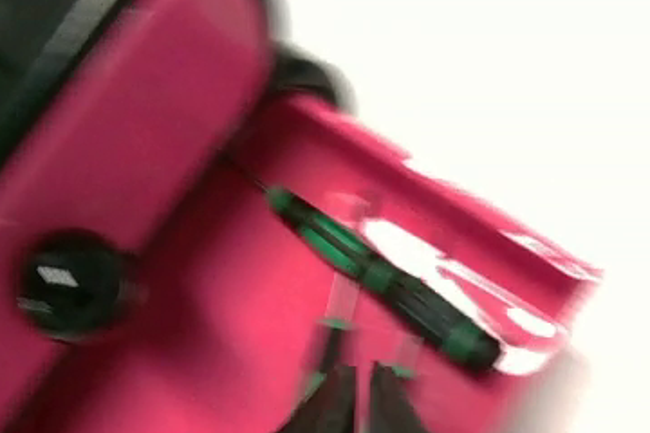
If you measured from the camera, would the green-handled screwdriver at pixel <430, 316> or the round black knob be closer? The round black knob
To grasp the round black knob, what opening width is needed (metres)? 0.027 m
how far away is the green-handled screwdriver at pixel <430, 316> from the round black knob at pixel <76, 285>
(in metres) 0.109 m
